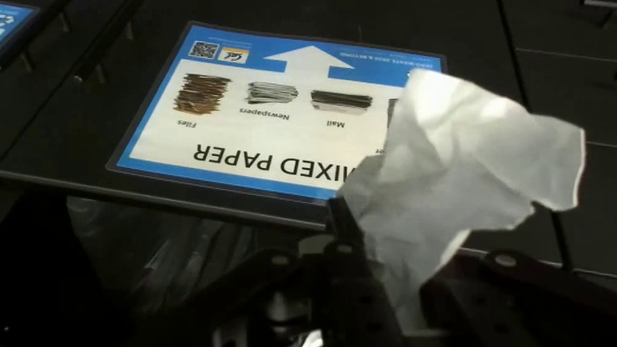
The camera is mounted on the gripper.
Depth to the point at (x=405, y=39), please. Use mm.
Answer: 524 millimeters
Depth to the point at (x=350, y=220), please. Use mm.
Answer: 149 millimeters
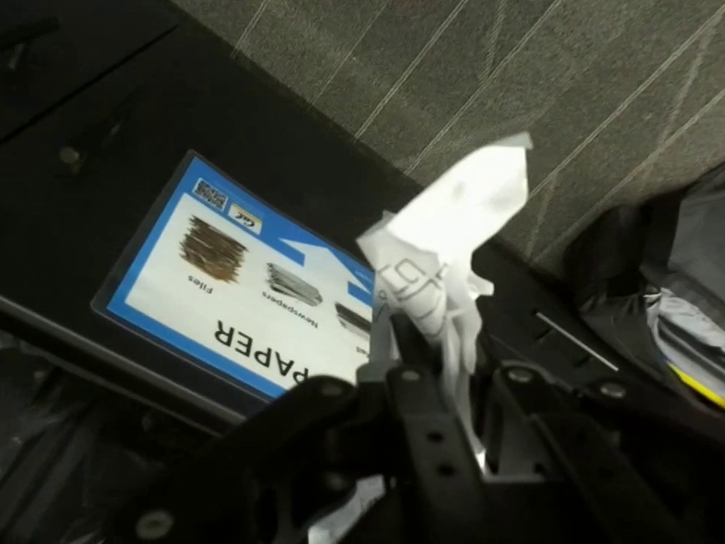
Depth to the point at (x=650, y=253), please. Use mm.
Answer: 859 millimeters
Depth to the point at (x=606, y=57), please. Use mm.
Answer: 865 millimeters
